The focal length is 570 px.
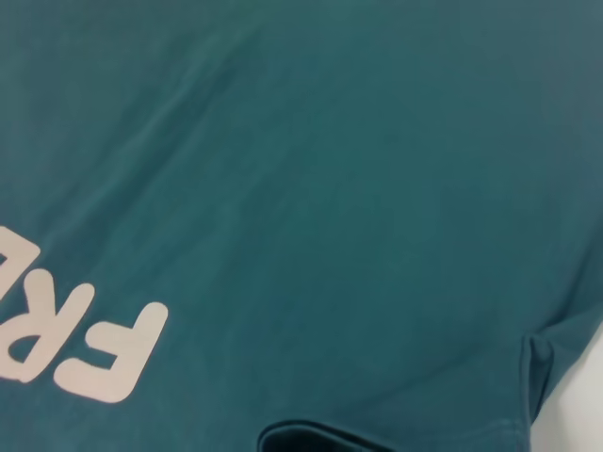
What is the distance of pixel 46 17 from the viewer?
1.224ft

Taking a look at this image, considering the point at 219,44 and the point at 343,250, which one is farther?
the point at 219,44

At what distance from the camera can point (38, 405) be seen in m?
0.231

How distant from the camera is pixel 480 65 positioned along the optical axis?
34.3 cm

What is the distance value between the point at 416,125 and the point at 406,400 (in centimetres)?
15.5

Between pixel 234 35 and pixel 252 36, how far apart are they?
0.012 m

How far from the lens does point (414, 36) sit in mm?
358

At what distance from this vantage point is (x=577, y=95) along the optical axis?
327 mm

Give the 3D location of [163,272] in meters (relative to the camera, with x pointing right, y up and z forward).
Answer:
(-0.066, -0.020, 0.265)

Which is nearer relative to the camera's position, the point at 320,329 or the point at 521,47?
the point at 320,329

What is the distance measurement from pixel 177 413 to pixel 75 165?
148 mm

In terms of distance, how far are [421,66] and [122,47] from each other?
0.184m

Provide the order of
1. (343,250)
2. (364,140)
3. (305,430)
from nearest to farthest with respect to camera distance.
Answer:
(305,430) < (343,250) < (364,140)

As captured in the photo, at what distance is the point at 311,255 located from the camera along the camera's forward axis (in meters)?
0.269

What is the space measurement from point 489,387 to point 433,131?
144 millimetres

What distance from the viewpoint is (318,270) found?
0.867 feet

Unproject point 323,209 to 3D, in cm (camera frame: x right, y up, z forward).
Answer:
(0.8, 1.0, 28.4)

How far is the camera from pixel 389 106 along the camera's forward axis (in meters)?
0.324

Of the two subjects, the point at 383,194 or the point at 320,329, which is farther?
the point at 383,194

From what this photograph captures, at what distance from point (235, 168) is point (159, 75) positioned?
0.087m

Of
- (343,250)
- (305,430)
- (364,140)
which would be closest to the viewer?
(305,430)

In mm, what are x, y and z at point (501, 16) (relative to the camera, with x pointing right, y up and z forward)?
(124, 136, 368)

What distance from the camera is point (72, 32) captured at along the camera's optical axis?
1.195ft
